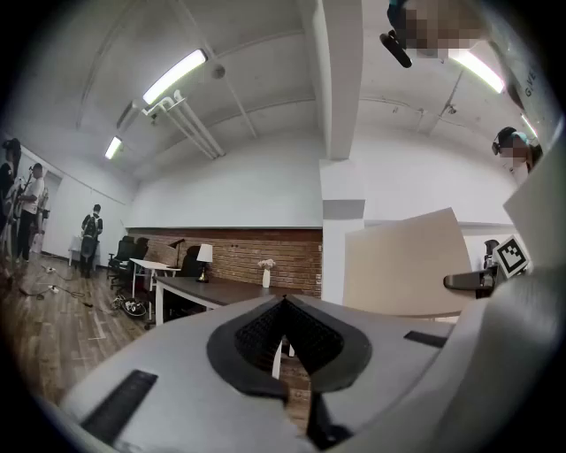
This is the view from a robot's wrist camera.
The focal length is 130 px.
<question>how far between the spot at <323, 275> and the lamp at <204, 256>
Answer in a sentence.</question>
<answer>That's roughly 1.19m.</answer>
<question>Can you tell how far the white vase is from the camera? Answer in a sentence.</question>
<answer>Its depth is about 1.39m.</answer>
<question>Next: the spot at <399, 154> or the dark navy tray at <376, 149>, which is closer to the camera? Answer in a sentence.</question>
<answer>I can't tell, because I don't see any dark navy tray.</answer>
